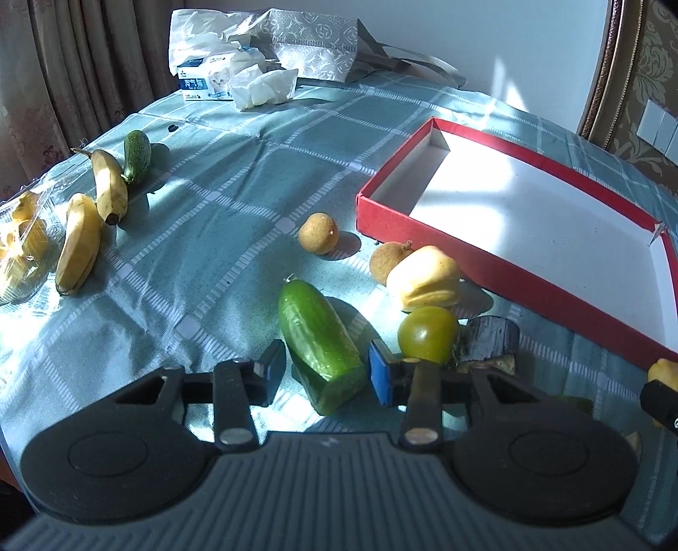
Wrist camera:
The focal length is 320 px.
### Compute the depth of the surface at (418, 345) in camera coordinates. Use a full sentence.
The distance from the camera to the surface at (418, 345) is 15.5 cm.

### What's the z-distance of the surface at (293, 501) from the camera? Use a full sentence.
The surface at (293, 501) sits 4.3 cm from the camera.

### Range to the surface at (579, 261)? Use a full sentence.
Measured from the camera, the surface at (579, 261) is 21.3 cm away.

